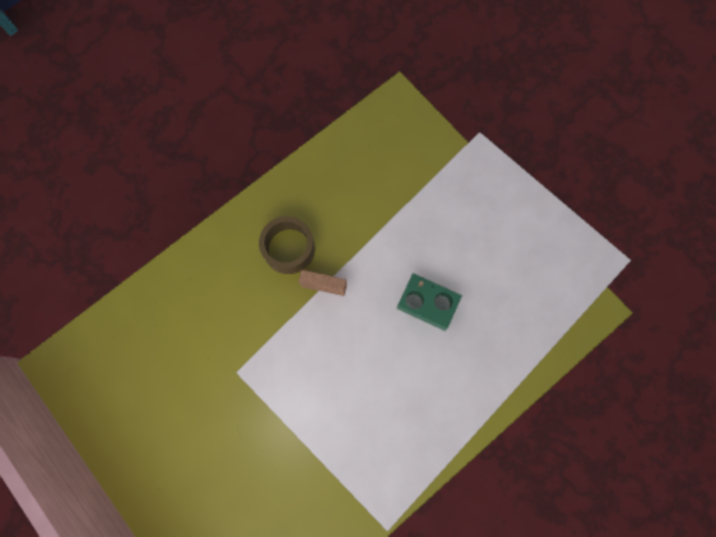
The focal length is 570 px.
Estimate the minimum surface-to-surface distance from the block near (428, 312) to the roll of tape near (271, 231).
178 millimeters
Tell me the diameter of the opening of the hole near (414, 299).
33 millimeters
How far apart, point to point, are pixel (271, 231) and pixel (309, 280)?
122 millimeters
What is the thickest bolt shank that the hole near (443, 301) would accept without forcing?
33 millimeters
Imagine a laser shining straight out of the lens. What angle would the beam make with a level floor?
76°
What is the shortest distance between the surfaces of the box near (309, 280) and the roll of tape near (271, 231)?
11 millimeters
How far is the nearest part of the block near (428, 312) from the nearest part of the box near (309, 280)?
96 millimeters
